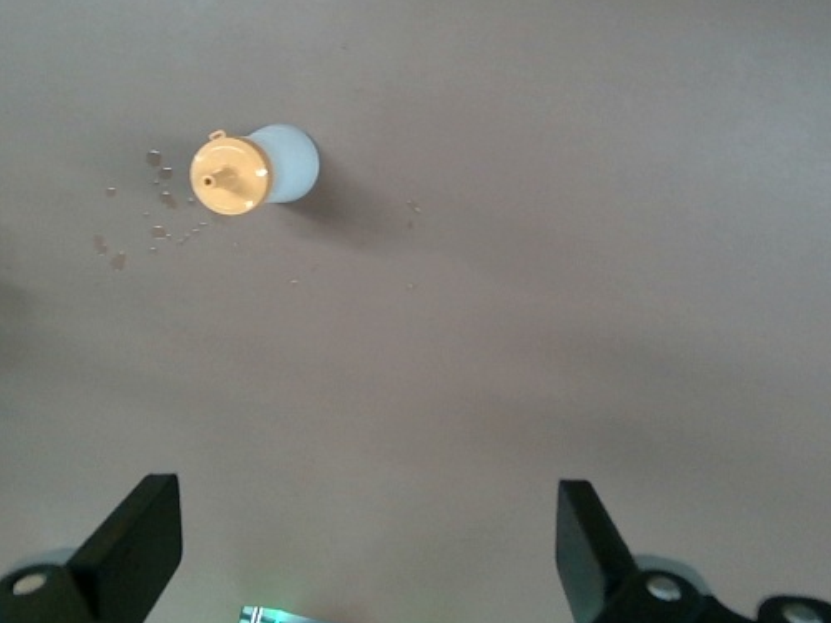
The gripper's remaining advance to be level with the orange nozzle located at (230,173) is 28 cm.
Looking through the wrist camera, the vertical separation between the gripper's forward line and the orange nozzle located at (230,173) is 9 cm up.
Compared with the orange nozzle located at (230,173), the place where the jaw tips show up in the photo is lower.
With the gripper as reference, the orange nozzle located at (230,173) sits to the left.
